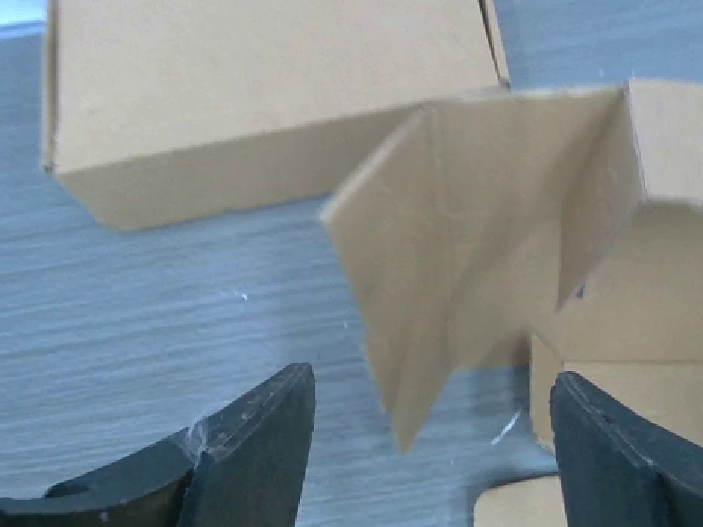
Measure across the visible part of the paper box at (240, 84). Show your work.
Real size ≈ 26.1 cm
Opposite edges: (44, 84), (497, 84)
Size in the image = 497 − 44 = 453 px
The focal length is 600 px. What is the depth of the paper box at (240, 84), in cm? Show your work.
Distance = focal length × real size ÷ size in the image = 600 × 26.1 ÷ 453 = 34.6 cm
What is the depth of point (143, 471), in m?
0.083
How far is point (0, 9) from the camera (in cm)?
44.1
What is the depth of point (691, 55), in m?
0.392
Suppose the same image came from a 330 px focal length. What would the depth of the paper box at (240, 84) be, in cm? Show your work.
Distance = focal length × real size ÷ size in the image = 330 × 26.1 ÷ 453 = 19.0 cm
